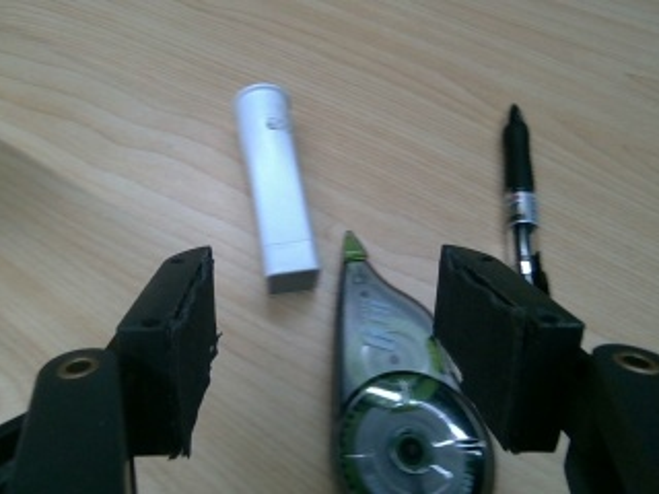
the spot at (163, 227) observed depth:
0.18 metres.
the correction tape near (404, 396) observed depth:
0.14 metres.
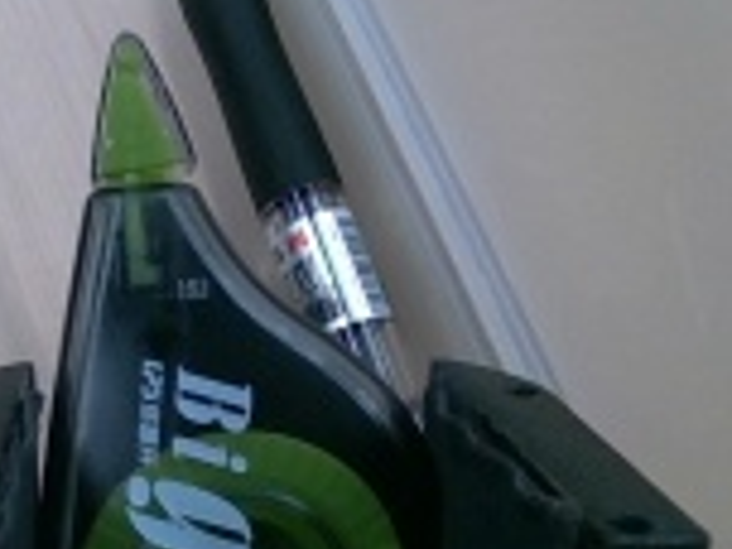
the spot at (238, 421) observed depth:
0.09 metres.
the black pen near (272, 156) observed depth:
0.14 metres.
